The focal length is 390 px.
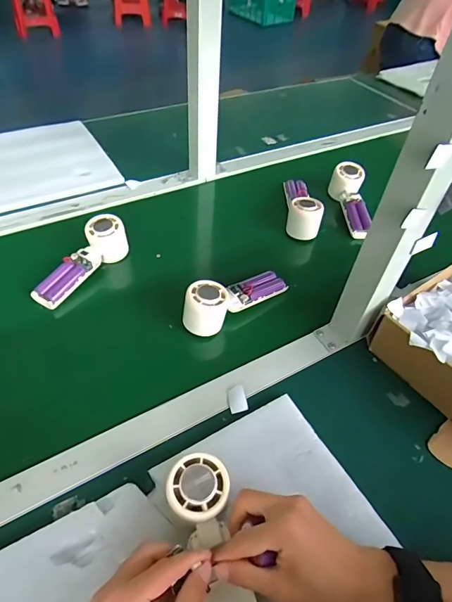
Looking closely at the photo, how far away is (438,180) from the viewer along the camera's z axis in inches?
14.04

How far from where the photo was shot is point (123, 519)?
0.371 metres

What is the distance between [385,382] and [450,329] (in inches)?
3.95

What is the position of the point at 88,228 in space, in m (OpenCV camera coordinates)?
(-0.206, -0.108, 0.590)

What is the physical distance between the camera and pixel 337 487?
0.402 meters

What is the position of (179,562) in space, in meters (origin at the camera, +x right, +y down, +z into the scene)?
(-0.036, 0.203, 0.305)

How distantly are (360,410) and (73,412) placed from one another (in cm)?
41.9

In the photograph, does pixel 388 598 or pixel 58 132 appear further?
pixel 58 132

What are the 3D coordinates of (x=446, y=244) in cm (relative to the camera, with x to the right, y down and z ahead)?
(56.7, -14.5, 101.1)

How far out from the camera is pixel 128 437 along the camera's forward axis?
43.3cm

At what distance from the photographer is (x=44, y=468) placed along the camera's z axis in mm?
406

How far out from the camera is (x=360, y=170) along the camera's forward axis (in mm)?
730

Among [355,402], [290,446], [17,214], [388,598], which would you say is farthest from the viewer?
[17,214]

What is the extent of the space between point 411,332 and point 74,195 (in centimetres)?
60.4

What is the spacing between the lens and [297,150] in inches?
34.23

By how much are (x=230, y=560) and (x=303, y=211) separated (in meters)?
0.503

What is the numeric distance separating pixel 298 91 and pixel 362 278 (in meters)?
0.930

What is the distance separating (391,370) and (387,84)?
110.6 cm

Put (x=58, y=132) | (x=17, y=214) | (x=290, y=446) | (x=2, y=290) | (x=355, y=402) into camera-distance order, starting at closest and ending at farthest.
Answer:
1. (x=290, y=446)
2. (x=355, y=402)
3. (x=2, y=290)
4. (x=17, y=214)
5. (x=58, y=132)

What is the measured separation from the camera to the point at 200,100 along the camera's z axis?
2.183 ft

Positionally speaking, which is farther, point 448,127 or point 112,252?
point 112,252

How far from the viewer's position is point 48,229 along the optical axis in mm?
656

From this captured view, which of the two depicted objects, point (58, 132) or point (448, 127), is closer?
point (448, 127)
